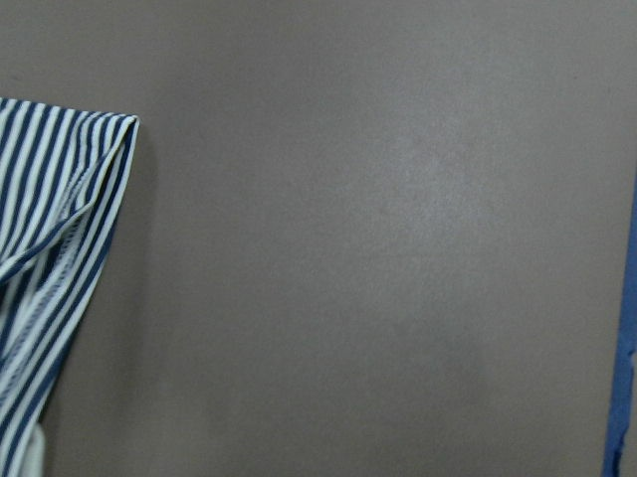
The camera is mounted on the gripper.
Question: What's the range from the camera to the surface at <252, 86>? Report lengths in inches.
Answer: 9.5 in

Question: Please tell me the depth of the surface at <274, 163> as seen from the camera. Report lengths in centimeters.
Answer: 23.0 cm

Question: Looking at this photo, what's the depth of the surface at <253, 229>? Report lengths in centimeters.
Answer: 21.8 cm

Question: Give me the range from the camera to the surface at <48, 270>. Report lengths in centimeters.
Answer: 19.4 cm

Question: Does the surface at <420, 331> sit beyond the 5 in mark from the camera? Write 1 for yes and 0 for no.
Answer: 1

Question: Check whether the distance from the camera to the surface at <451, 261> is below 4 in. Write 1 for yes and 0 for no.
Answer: 0

